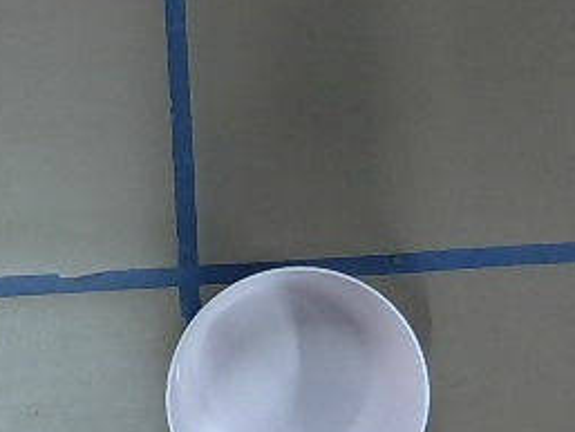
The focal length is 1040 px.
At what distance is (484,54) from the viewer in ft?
1.71

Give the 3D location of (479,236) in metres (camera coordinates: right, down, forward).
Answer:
(0.093, 0.010, 0.531)

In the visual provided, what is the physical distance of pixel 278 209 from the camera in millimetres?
515

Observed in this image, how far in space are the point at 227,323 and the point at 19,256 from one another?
0.11m

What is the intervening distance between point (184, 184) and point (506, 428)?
20.3cm

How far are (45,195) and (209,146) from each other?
0.275 ft

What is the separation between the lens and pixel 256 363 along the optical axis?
51.8cm

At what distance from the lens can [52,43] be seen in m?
0.49

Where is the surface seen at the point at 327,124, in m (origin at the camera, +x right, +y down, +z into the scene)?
(0.019, -0.045, 0.515)

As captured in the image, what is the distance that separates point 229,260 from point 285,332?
0.147 ft

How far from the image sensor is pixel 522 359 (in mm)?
541

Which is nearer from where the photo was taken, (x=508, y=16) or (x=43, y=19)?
(x=43, y=19)

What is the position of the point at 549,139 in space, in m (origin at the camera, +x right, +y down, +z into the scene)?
(0.126, -0.037, 0.531)

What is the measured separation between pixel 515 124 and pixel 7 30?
0.826 feet

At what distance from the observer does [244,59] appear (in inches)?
19.90

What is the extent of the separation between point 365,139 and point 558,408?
0.17 m

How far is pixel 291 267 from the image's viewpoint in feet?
1.55

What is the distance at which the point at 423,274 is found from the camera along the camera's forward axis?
20.83 inches

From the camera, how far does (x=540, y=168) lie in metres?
0.53
